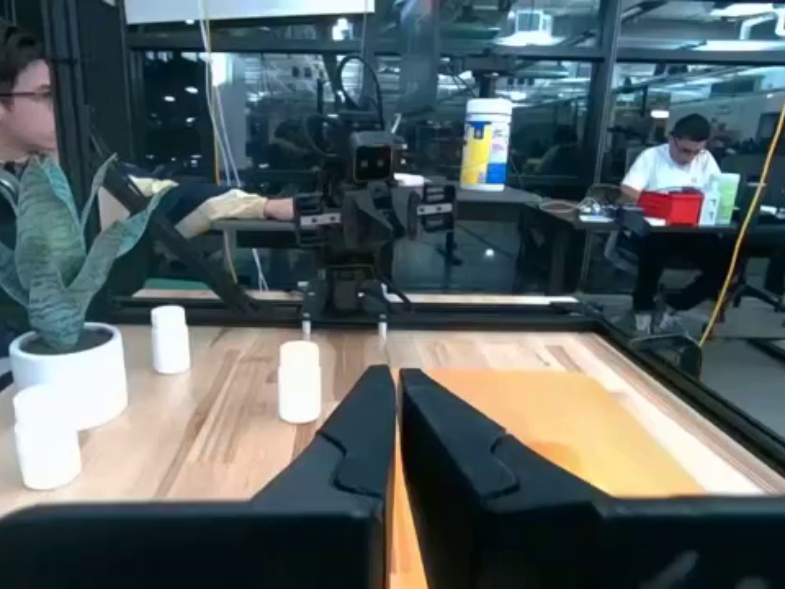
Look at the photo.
* **sideways move to the white pot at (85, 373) (inches):** 10 to the left
* **fingers to the white pot forward along the approach axis (inches):** 13
